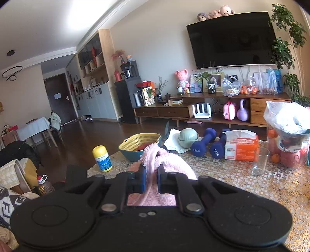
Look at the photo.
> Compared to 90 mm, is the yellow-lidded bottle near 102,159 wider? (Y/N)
N
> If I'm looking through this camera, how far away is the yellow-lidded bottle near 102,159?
Approximately 570 mm
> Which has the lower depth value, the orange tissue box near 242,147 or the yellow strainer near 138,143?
The orange tissue box
